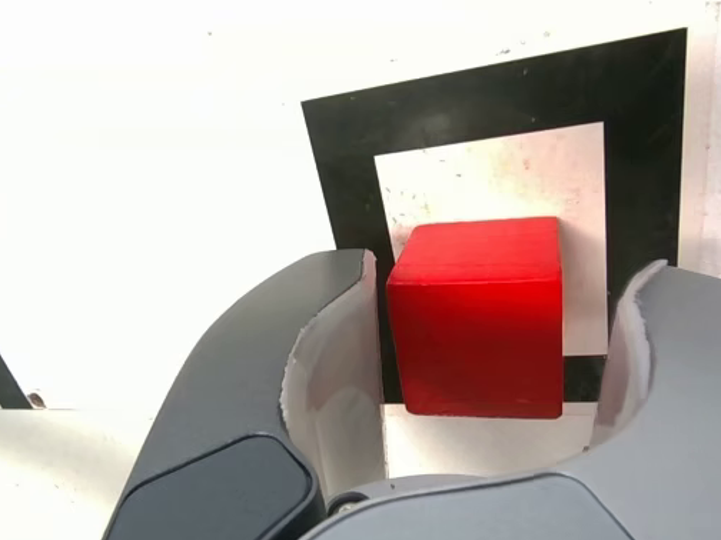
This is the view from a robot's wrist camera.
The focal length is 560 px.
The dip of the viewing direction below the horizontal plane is 60 deg.
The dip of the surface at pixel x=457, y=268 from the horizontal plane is 89 deg.
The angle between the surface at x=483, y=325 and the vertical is 86 deg.
